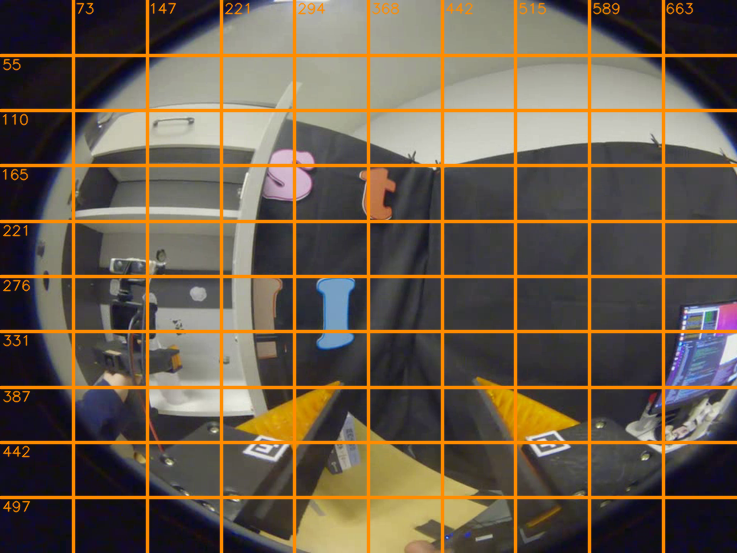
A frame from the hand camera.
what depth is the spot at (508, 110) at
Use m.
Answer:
0.95 meters or so.
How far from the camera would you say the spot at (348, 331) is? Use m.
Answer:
The spot at (348, 331) sits about 0.95 meters away.
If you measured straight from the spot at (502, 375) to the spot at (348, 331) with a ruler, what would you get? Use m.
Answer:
Somewhere around 0.64 meters.
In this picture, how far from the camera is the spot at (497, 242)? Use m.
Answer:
Roughly 0.84 meters.
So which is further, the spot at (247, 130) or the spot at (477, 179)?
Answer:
The spot at (477, 179) is the farther one.
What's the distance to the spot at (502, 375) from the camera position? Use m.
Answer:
0.77 meters.
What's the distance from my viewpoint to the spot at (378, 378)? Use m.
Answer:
It's roughly 1.02 meters from the lens.
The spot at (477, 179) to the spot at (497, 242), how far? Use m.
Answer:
Looks like 0.35 meters.
